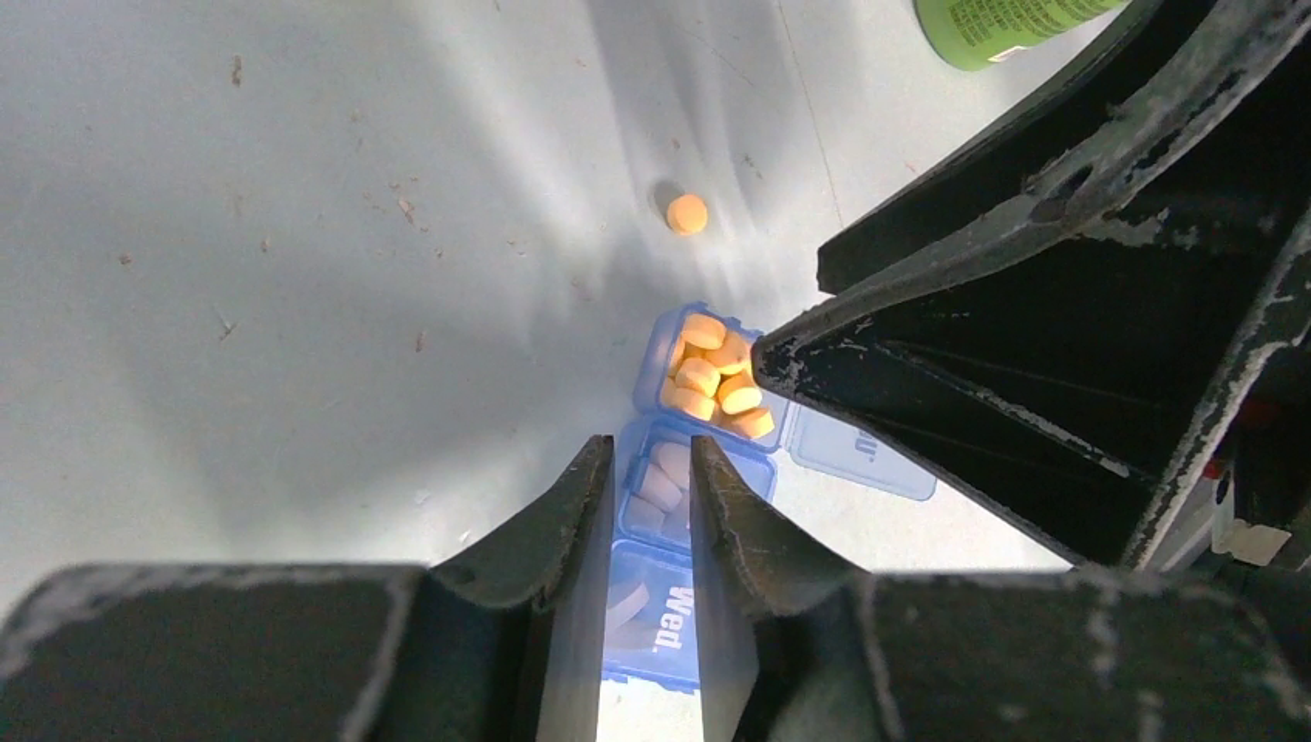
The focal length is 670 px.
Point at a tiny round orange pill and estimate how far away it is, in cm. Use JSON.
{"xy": [690, 215], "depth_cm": 17.6}
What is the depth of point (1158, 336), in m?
0.094
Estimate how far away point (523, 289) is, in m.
0.157
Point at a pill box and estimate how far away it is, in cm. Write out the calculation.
Position in the image: (648, 602)
Edge pixels: (650, 679), (657, 549)
Span in the image = √((657 - 650)² + (679 - 549)²) = 130 px
Actual span ≈ 3.1 cm
Depth = focal length · actual span / span in the image = 670 · 3.1 / 130 = 16.0 cm
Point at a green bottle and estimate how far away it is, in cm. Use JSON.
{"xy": [990, 39], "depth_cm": 22.5}
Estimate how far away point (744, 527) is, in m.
0.094
